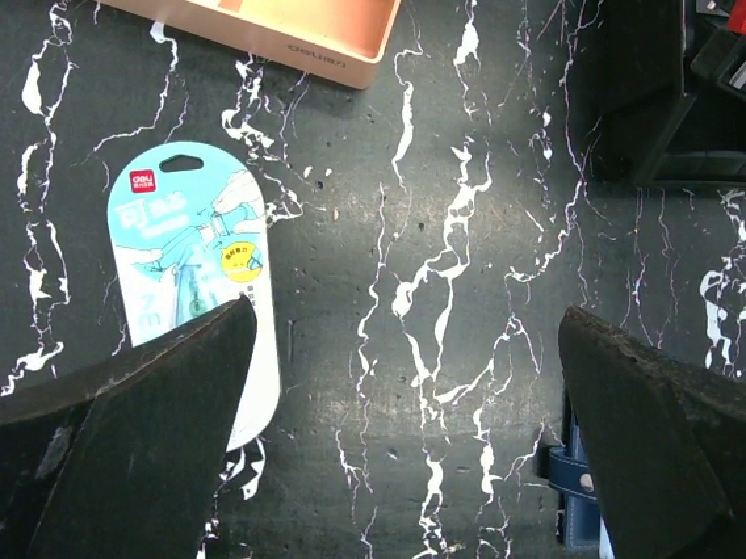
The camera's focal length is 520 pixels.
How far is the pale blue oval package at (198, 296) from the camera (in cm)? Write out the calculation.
Physical span ≈ 7.6 cm
Endpoints: (124, 305), (271, 288)
Span in the image = √((271 − 124)² + (305 − 288)²) = 148 px
Distance = focal length × physical span / span in the image = 520 × 7.6 / 148 = 26.7 cm
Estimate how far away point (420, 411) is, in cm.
30.4
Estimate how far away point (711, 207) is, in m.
0.35
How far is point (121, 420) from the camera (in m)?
0.08
